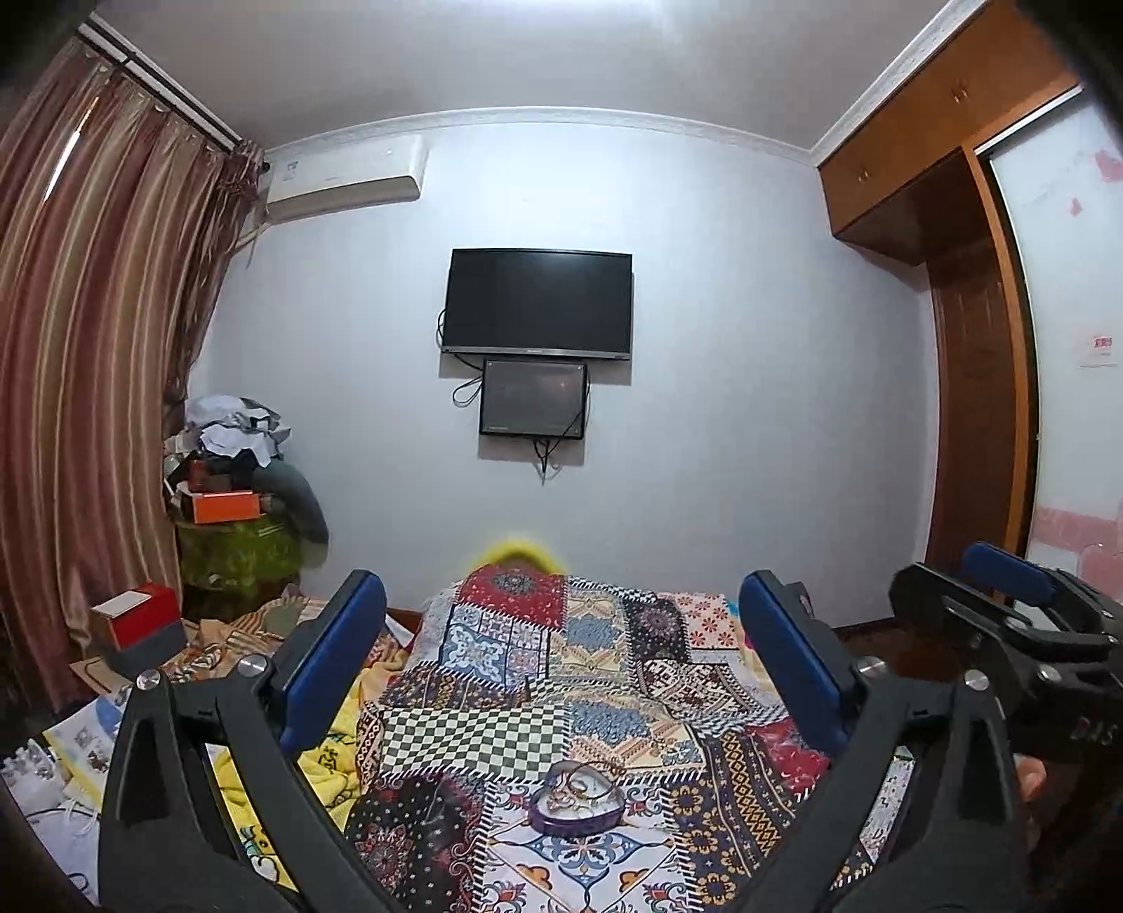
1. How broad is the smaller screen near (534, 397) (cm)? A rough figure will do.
39
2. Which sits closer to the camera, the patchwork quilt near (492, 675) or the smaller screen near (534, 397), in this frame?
patchwork quilt
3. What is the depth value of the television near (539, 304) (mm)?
1602
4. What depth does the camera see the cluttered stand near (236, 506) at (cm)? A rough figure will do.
124
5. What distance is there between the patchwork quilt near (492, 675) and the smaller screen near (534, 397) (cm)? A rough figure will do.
109
